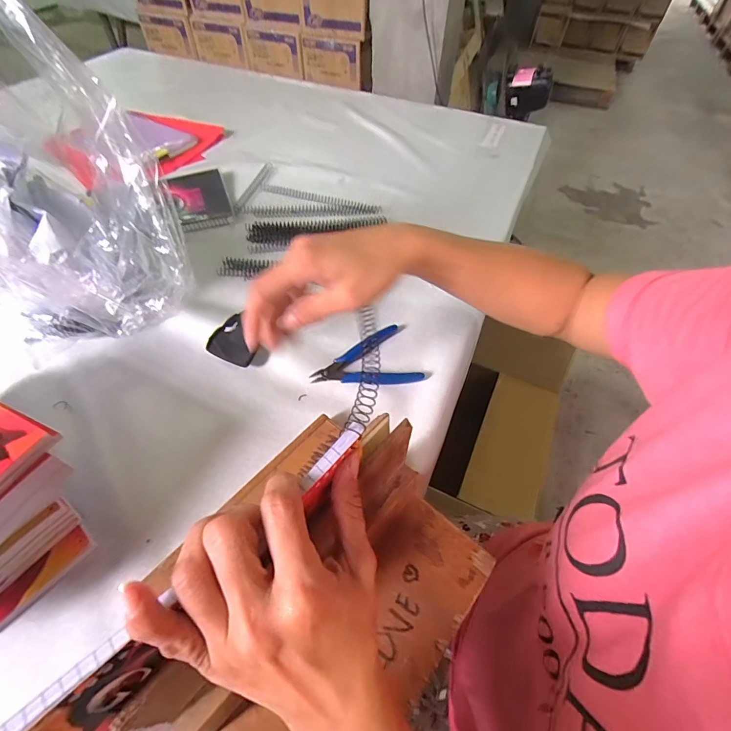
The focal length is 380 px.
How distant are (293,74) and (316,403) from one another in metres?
1.725

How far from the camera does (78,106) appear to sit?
0.904 ft

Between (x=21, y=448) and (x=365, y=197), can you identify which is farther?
(x=365, y=197)

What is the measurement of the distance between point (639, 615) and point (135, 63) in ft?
4.670

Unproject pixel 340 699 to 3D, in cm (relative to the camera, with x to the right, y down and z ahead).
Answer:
(-1.1, 14.8, 16.9)

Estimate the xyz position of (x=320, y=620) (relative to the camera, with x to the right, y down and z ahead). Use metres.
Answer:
(-0.019, 0.107, 0.160)

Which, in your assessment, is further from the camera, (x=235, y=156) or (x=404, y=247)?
(x=235, y=156)

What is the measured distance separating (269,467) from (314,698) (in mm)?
204

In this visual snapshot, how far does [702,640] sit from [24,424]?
42.4cm

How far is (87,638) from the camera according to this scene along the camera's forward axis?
0.284m

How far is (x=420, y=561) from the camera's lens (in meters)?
0.305

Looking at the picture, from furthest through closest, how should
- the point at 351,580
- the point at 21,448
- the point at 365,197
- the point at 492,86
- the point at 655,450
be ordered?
the point at 492,86, the point at 365,197, the point at 21,448, the point at 655,450, the point at 351,580

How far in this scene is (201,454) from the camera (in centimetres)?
38.2

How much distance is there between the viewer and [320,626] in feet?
0.526

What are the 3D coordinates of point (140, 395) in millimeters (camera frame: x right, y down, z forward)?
(-249, 33, 423)

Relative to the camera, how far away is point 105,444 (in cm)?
38.7

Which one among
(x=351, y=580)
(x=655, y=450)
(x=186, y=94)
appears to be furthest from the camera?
(x=186, y=94)

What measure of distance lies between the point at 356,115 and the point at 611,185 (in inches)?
81.18

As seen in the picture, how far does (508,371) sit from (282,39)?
159.8cm

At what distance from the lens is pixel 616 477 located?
0.257m

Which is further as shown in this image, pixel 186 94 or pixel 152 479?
pixel 186 94

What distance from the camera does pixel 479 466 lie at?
47.09 inches

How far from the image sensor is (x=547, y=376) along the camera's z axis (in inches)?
41.15
